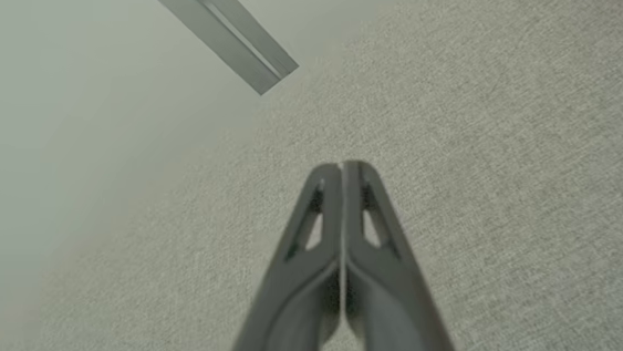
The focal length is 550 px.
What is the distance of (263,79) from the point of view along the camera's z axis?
2.630 ft

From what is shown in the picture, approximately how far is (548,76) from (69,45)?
0.69 m

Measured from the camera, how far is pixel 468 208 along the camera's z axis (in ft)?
0.77

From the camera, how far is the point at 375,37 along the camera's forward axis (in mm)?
400

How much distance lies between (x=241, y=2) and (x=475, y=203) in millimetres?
577

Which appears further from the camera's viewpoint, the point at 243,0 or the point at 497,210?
the point at 243,0

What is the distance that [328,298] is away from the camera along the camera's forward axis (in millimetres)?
80

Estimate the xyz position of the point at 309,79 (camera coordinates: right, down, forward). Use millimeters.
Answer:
(-2, -77, 431)

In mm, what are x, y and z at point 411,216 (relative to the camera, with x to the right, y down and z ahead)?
(46, 19, 253)

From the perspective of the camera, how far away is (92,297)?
1.435 ft

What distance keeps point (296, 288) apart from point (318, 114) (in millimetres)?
301

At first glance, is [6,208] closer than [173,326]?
No

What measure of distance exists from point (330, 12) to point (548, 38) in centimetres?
51.4

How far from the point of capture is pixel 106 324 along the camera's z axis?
0.39 metres

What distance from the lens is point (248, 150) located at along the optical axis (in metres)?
0.41

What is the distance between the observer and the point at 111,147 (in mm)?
863

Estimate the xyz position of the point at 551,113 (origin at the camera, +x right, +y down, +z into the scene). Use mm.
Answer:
(104, -27, 234)

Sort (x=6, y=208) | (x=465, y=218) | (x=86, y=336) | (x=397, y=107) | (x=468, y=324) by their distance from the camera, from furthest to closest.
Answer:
(x=6, y=208) > (x=86, y=336) > (x=397, y=107) > (x=465, y=218) > (x=468, y=324)

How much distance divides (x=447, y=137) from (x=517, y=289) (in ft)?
0.30

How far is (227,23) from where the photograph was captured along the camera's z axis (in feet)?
2.46

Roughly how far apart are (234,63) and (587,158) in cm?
63.5

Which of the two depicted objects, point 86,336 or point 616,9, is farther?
point 86,336

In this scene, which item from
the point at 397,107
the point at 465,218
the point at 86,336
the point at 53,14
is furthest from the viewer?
the point at 53,14
